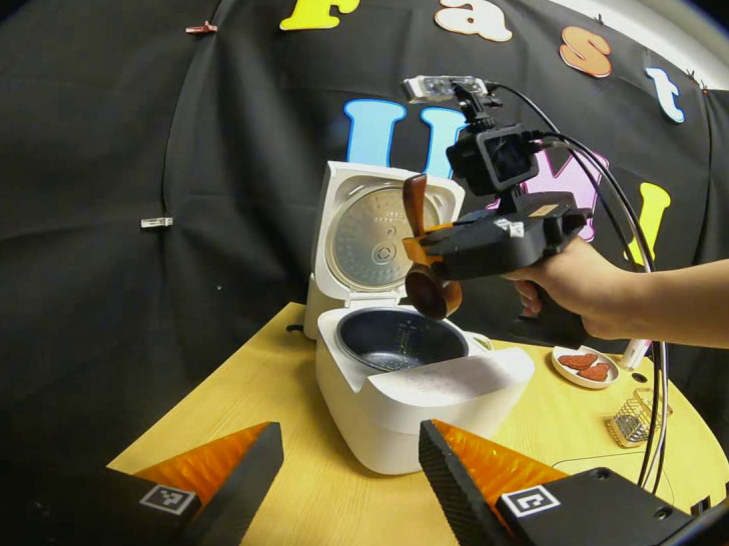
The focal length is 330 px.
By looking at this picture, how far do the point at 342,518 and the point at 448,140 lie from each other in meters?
0.883

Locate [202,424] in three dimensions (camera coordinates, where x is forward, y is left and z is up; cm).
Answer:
(38.6, 24.1, -25.9)

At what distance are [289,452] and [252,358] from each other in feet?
0.901

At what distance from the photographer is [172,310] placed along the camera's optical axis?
2.872 ft

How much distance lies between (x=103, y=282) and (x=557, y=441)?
3.455 feet

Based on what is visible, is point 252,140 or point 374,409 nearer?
point 374,409

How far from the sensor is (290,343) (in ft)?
2.251

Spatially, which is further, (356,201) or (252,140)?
(252,140)

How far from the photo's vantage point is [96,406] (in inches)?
22.32

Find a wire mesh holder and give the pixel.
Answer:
(633, 421)

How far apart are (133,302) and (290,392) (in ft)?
1.850

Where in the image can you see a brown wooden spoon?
[431, 292]

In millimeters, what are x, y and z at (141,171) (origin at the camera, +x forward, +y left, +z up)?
(649, 576, 308)

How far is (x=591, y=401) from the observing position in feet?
1.728

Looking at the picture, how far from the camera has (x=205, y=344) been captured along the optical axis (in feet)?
2.972

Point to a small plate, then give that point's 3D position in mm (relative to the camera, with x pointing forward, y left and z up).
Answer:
(584, 365), at (656, -574, -266)

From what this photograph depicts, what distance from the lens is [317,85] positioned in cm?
70.1

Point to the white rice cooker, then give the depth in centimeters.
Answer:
[406,405], 28.6 centimeters

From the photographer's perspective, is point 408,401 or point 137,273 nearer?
point 408,401

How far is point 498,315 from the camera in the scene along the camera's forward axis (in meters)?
0.838

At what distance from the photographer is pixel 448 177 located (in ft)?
2.511
